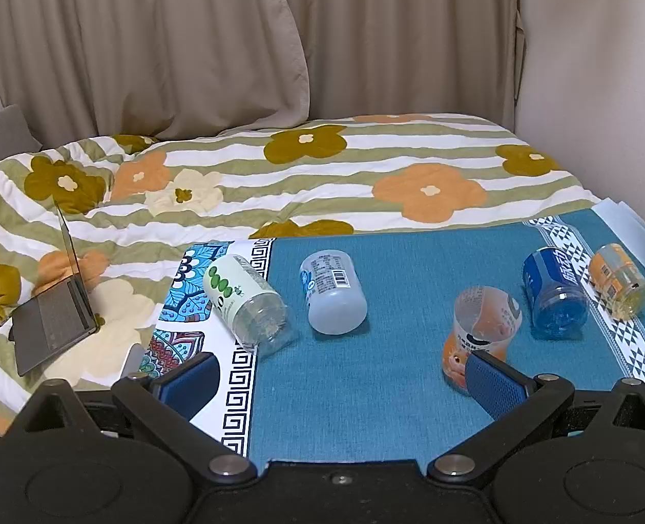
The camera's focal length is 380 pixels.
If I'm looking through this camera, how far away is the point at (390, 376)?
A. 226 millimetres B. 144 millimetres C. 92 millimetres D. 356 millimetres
D
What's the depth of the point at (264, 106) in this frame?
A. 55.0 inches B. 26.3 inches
A
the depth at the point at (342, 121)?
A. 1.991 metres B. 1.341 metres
B
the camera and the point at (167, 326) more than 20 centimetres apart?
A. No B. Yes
B
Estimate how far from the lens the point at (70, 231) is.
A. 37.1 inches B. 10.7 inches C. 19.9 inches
A
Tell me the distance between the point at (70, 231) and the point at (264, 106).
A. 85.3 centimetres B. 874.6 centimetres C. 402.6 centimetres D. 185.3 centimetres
A
